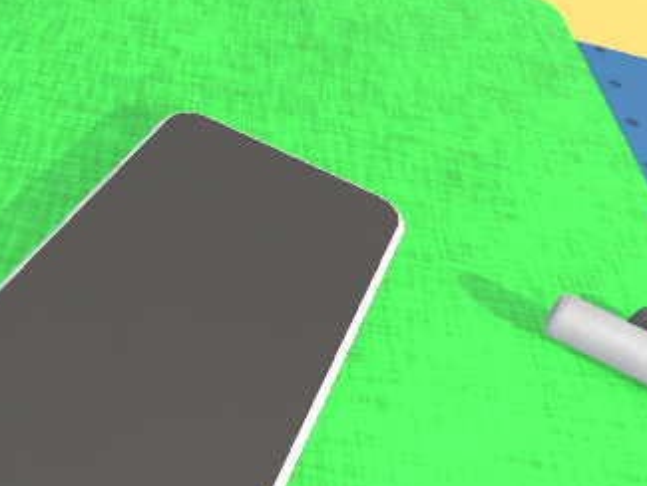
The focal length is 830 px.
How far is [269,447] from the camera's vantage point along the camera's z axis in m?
0.171

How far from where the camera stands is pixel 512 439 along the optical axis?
205 mm

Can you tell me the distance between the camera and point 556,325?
0.228 metres

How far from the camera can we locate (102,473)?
0.507 ft

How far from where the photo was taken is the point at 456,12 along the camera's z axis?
365 mm

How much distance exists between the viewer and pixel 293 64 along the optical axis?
0.978 feet

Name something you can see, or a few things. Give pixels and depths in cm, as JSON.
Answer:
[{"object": "phone", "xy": [108, 383], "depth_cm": 16.9}]

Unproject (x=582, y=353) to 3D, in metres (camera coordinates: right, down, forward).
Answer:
(0.068, 0.030, 0.234)

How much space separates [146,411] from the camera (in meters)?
0.168

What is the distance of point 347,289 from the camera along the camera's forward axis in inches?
8.35
